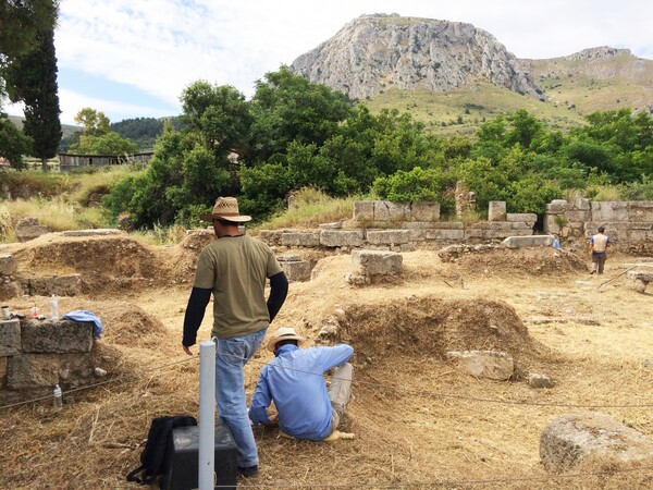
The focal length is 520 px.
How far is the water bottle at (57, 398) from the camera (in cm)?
441.8
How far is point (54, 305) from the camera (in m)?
4.840
